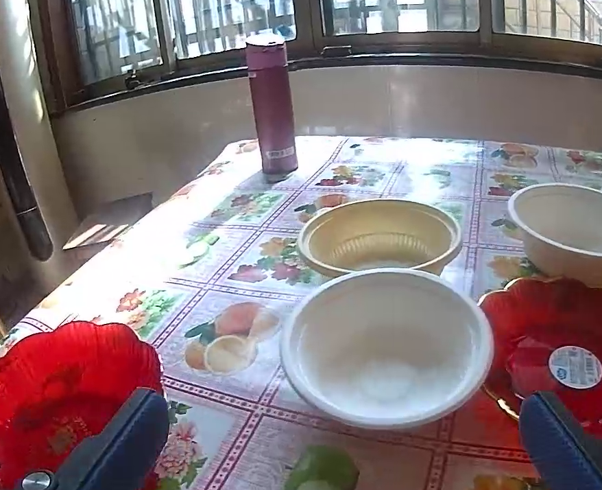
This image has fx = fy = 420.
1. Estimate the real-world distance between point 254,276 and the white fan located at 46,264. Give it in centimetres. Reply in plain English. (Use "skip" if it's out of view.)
skip
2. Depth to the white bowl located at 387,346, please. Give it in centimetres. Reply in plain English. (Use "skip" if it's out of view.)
Approximately 30 cm.
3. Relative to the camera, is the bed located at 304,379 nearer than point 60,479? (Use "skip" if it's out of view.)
skip
